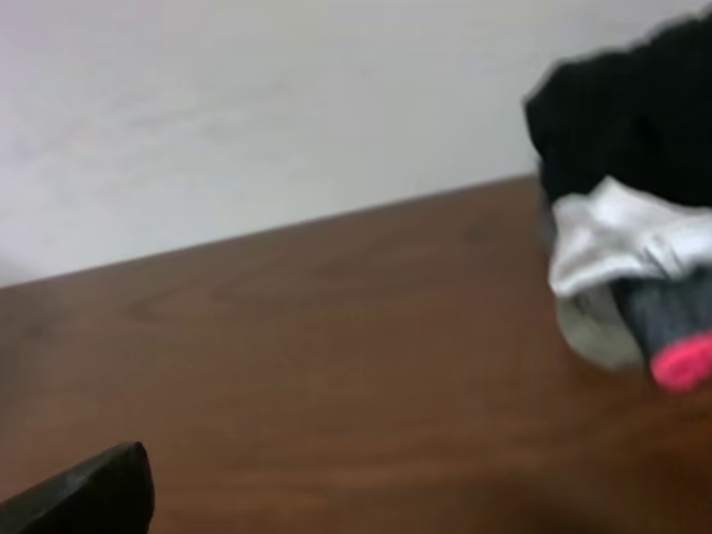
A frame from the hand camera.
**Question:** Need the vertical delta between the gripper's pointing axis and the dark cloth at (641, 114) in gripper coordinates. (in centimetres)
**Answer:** To bring the jaws onto the dark cloth at (641, 114) vertically in the wrist view, the gripper should travel 2.6cm up.

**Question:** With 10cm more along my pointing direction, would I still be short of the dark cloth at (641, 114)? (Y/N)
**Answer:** Y

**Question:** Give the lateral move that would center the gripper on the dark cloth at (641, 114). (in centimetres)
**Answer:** Relative to the jaws, the side-to-side position of the dark cloth at (641, 114) is 10.7cm right.

